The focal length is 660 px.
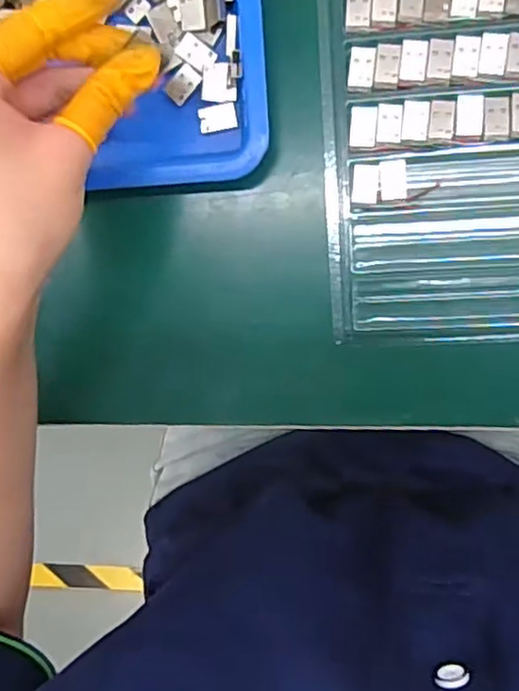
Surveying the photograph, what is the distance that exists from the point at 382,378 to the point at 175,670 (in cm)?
17.4

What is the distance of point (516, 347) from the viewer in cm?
32.8

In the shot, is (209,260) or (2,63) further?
(209,260)

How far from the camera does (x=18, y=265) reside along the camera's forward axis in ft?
0.823

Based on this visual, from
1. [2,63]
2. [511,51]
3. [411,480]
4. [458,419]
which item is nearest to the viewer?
[2,63]

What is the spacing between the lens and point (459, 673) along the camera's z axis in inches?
8.39

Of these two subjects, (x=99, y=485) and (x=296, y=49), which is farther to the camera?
(x=99, y=485)

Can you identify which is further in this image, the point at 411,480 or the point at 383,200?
the point at 411,480

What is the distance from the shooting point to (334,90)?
1.053ft

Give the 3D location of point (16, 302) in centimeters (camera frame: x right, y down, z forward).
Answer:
(-9.3, -1.7, 25.8)

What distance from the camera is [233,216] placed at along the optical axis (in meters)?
0.346

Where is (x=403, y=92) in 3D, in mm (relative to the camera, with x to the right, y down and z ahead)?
(70, -122, 314)

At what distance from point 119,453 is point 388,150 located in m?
0.511

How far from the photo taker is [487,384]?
0.332 metres

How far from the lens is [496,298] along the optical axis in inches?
12.83

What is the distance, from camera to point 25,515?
351 millimetres

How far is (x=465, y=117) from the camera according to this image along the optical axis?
1.014 ft

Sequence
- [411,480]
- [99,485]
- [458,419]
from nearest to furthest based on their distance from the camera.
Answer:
[458,419] < [411,480] < [99,485]

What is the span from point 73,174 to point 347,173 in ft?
0.438

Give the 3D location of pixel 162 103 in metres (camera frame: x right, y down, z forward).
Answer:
(-0.047, -0.121, 0.328)

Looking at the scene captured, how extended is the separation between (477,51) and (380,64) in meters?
0.045

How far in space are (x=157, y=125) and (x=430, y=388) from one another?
192 mm

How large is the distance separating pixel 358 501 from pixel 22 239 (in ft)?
0.671
